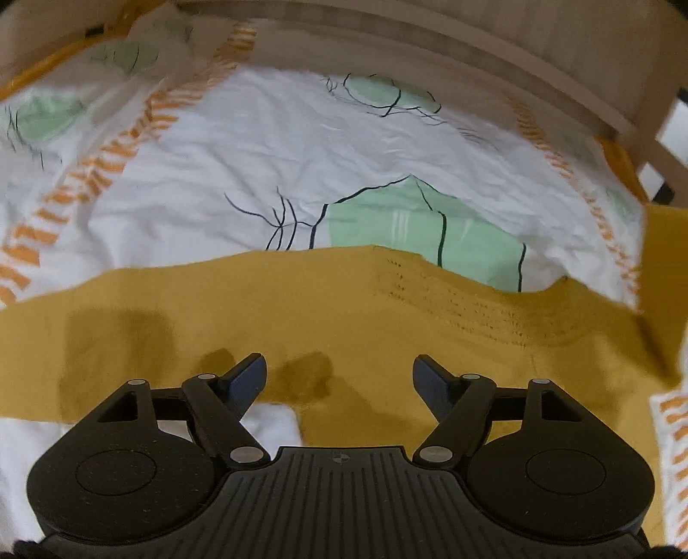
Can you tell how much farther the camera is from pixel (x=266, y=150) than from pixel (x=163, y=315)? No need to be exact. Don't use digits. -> seven inches
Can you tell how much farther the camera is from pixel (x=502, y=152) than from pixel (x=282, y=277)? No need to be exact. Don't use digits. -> eleven inches
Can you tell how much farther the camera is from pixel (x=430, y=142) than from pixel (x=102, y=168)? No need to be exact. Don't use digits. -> seven inches
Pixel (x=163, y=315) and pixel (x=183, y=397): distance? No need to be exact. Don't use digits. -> five inches
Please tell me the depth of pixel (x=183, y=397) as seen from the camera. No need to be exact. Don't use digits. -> three inches
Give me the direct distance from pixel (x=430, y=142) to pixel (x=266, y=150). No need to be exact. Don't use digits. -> ten inches
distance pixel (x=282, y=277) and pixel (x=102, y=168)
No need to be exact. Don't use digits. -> eleven inches
